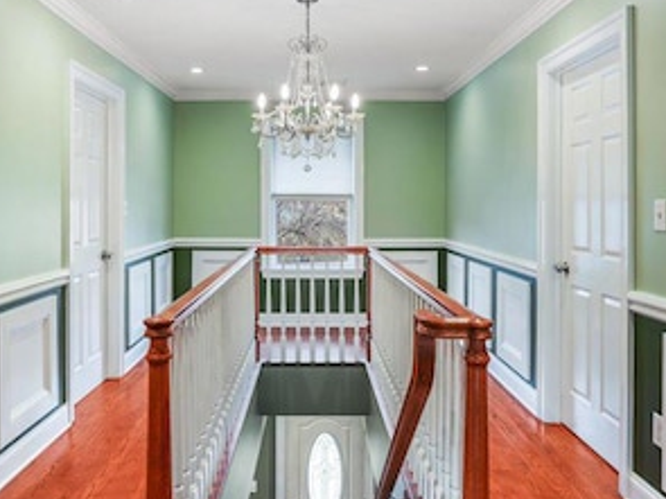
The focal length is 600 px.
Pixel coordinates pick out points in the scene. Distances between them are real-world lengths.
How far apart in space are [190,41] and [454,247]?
301 centimetres

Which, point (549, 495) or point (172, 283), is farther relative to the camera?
point (172, 283)

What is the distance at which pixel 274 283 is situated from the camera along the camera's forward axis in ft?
19.2

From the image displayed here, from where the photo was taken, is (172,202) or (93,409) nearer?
(93,409)

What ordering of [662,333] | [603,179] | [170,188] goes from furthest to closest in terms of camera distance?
[170,188], [603,179], [662,333]

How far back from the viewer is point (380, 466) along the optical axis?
400cm

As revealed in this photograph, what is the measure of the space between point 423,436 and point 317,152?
2.05 meters

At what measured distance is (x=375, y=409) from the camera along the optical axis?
13.5 ft

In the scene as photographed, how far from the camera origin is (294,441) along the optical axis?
6.52 m

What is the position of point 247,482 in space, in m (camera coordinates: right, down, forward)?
(-0.52, 1.36, 3.61)

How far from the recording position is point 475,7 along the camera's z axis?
3.49 m

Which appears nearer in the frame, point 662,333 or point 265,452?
point 662,333

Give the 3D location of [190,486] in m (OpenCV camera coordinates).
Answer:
(-0.51, 0.83, 2.16)

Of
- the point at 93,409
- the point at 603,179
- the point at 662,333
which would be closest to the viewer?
the point at 662,333

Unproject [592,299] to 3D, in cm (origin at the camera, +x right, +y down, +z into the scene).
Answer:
(137, 25, 330)

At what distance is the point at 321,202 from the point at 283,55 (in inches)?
75.8

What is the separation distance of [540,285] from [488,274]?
3.37 feet

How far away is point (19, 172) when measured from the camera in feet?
9.27

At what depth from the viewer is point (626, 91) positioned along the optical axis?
2.62 m

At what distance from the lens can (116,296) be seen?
14.0 ft

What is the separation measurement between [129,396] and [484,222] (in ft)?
9.59

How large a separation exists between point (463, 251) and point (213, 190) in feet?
8.16

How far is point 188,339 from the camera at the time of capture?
7.27 ft
